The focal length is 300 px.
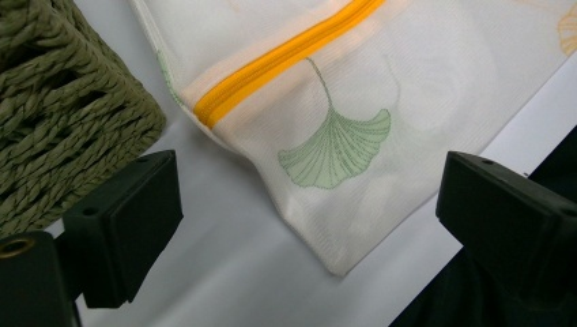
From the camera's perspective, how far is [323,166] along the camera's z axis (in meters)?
0.139

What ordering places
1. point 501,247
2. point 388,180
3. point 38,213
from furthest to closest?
1. point 388,180
2. point 38,213
3. point 501,247

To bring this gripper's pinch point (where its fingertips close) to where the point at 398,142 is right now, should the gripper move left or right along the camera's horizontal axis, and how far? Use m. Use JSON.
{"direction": "right", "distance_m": 0.043}

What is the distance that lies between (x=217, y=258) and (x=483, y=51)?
6.67 inches

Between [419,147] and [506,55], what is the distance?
7.3 centimetres

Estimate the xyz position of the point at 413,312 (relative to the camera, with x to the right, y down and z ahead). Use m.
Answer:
(0.054, 0.065, 0.129)

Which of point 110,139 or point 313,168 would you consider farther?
point 313,168

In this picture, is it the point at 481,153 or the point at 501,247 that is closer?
the point at 501,247

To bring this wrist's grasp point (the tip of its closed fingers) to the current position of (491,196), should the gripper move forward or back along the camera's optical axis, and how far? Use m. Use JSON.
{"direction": "back", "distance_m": 0.037}

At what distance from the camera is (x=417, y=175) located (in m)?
0.141

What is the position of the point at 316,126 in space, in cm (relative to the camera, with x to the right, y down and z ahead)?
(1.3, -1.8, 14.2)

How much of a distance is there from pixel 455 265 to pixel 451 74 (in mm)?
94

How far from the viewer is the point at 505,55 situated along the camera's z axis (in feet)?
0.508

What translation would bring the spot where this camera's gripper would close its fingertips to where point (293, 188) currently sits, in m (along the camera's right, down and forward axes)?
(-0.008, 0.009, 0.024)

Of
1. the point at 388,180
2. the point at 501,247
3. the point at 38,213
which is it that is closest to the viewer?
the point at 501,247

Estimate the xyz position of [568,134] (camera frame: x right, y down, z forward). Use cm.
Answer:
(14.3, -1.5, 15.0)

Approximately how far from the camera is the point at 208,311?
12.4cm

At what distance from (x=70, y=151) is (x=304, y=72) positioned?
0.103m

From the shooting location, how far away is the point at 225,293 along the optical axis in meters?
0.126

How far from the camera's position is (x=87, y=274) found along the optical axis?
0.062 metres

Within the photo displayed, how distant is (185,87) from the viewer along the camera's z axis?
0.456ft

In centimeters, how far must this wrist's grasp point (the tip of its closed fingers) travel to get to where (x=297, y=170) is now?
2.7

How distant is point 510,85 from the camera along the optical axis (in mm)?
152

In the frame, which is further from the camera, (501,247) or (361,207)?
(361,207)

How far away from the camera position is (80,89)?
81mm

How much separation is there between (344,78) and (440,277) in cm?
10.3
